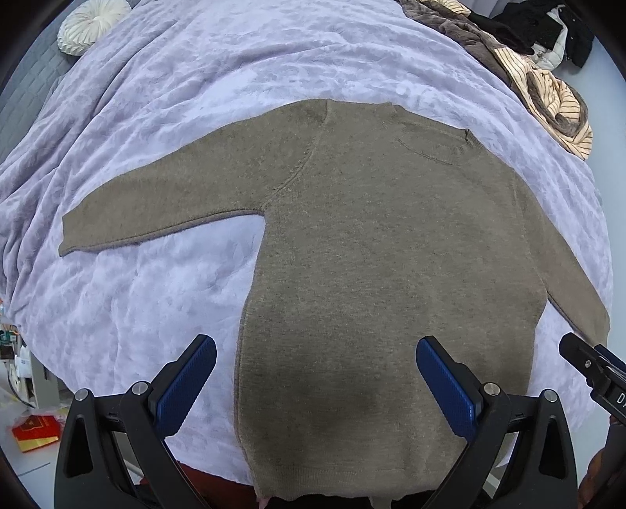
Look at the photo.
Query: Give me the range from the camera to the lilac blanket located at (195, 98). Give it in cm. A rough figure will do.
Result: Estimated at 32 cm.
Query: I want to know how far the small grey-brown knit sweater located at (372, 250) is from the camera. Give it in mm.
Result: That's 256 mm.
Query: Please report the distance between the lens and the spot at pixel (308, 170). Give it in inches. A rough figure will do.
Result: That's 11 in.
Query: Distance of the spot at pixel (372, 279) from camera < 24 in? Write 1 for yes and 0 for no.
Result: 1
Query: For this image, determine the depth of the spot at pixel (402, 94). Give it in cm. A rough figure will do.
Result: That's 30 cm.
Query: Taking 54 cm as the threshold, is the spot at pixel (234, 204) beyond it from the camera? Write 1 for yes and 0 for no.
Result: 0
